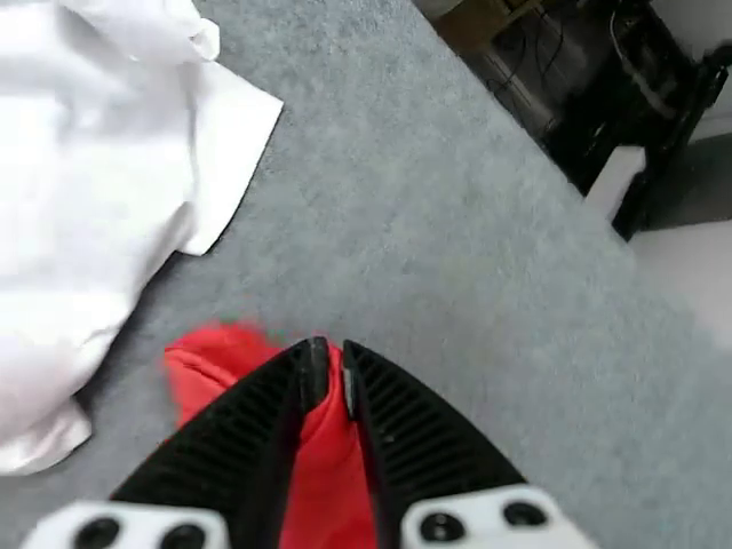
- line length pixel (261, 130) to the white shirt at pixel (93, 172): 106 millimeters
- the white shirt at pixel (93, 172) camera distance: 253 millimeters
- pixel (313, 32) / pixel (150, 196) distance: 165 millimeters
